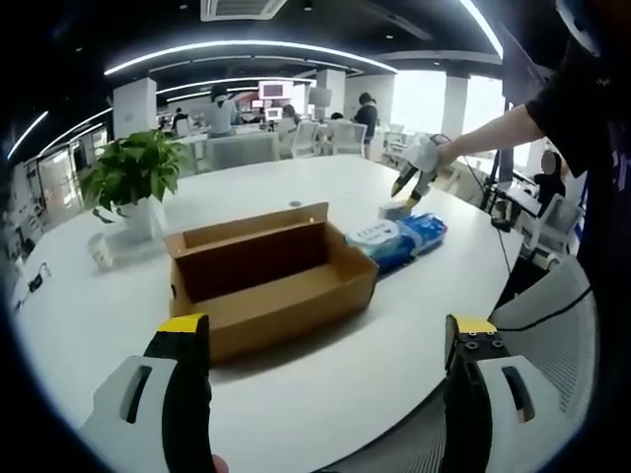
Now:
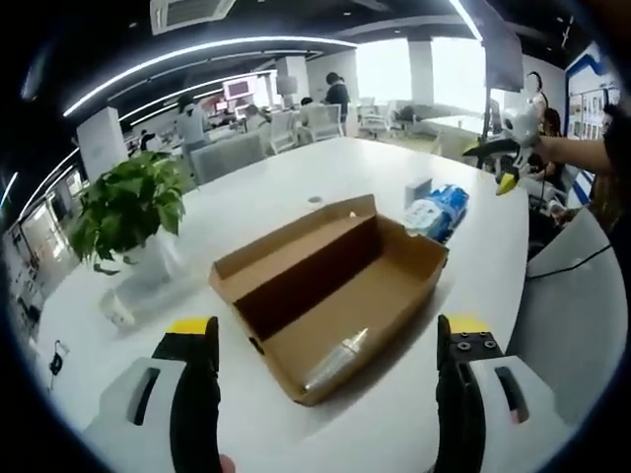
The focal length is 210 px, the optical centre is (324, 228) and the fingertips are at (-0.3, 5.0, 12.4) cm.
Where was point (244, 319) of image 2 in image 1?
[177, 273]
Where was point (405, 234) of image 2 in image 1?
[345, 244]
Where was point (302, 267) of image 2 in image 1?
[241, 248]
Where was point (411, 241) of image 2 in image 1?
[348, 253]
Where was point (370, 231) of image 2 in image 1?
[317, 236]
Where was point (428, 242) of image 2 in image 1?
[361, 256]
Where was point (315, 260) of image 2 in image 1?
[253, 246]
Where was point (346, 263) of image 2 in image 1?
[286, 259]
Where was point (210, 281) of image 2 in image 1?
[166, 240]
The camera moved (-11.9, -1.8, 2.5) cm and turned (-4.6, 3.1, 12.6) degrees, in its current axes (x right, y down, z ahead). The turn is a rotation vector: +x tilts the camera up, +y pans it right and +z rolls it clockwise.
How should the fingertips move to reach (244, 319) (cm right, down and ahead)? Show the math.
Same point in image 1: (177, 273)
Lens distortion: too large to triangulate
Depth by eye ≈ 23.7 cm
Right of the camera ≈ -10.4 cm
Down from the camera ≈ 11.7 cm
Offset = (right, down, depth) − fingertips = (-10.4, 11.7, 23.7) − (-0.3, 5.0, 12.4) = (-10.1, 6.7, 11.3) cm
Between the fingers? no
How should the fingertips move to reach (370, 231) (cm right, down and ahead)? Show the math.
Same point in image 1: (317, 236)
Lens distortion: small
Corrected for the turn = (317, 236) rotated by (4.6, -3.1, -12.6) degrees = (306, 222)
Disparity in x = 306 − 370 = -64 px
Pixels from centre = 306 − 324 = -18 px
Depth = (focal length × move right − pixels from centre × move ahead) ÷ disparity = (210 × (-11.9) − (-18) × 2.5) ÷ (-64) = (-2499 − (-45)) ÷ (-64) = -2454 ÷ (-64) = 38.3 cm
Right of the camera = (x − centre x) × depth ÷ focal length = (370 − 324) × 38.3 ÷ 210 = 8.4 cm
Down from the camera = (y − centre y) × depth ÷ focal length = (231 − 228) × 38.3 ÷ 210 = 0.5 cm
Offset = (right, down, depth) − fingertips = (8.4, 0.5, 38.3) − (-0.3, 5.0, 12.4) = (8.7, -4.5, 25.9) cm
Between the fingers? no
